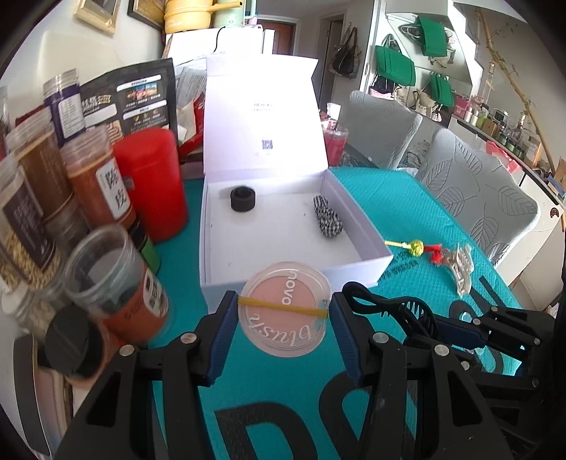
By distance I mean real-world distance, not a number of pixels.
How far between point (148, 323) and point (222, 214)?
0.709ft

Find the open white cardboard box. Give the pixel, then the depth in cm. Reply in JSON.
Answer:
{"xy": [271, 236], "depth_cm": 32.2}

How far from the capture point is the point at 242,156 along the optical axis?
34.7cm

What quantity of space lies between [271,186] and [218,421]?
1.188 ft

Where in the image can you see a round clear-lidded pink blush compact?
[284,308]

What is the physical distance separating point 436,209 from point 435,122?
1.930 metres

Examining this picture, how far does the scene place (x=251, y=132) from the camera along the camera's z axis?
0.350m

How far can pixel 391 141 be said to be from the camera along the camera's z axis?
2.461ft

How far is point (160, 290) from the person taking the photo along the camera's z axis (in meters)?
0.196

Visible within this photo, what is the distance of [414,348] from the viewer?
2.74 inches

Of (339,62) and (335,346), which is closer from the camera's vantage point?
(335,346)

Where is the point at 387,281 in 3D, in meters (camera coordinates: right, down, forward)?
(0.152, 0.060, 0.282)

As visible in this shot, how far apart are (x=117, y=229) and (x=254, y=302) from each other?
0.496ft

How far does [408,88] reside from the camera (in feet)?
5.218

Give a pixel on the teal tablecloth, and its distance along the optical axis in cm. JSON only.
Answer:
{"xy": [407, 197], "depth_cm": 44.7}

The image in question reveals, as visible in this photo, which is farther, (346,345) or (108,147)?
(108,147)

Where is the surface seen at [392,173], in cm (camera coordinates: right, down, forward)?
(29.1, -17.5, 50.3)

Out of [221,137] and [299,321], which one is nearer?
[299,321]

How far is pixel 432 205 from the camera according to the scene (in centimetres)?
43.7

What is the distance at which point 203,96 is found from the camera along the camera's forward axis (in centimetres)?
38.8
